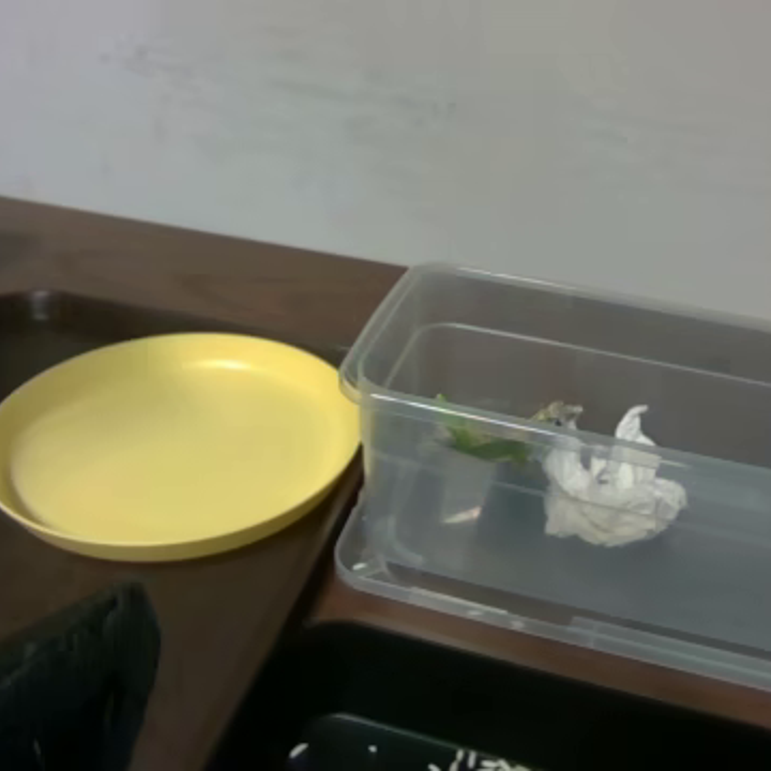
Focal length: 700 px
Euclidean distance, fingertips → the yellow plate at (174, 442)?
0.324 meters
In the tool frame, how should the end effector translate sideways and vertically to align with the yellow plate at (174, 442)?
left: 0.169 meters and down: 0.113 meters
